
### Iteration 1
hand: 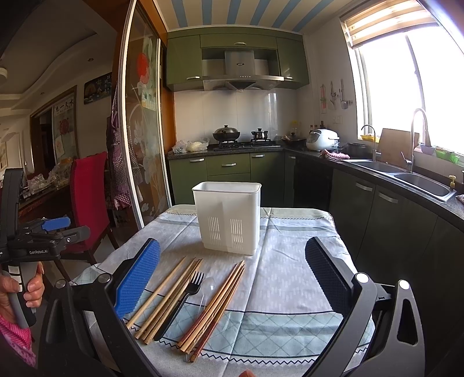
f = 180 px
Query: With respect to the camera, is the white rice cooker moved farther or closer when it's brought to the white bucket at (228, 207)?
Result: closer
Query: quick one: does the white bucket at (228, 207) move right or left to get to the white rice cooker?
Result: right
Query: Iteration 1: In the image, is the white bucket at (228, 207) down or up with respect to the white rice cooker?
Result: down

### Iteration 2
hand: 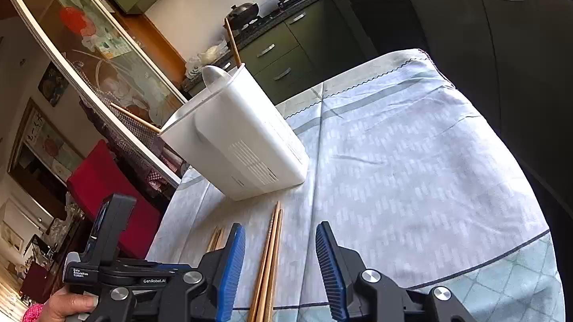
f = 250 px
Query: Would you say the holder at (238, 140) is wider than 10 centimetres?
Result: Yes.
